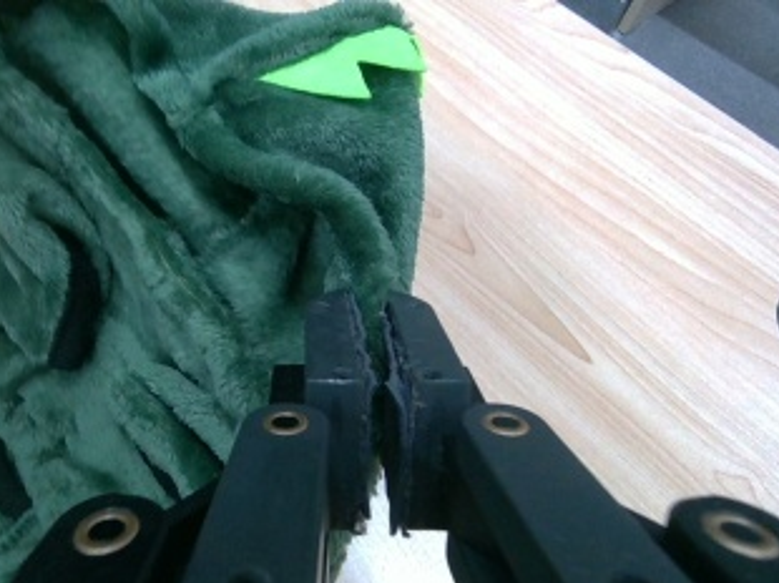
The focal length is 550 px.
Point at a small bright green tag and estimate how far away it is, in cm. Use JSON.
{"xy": [325, 74], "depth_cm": 10.5}
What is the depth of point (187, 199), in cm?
11.9
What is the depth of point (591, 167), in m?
0.291
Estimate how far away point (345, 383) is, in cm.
7.6
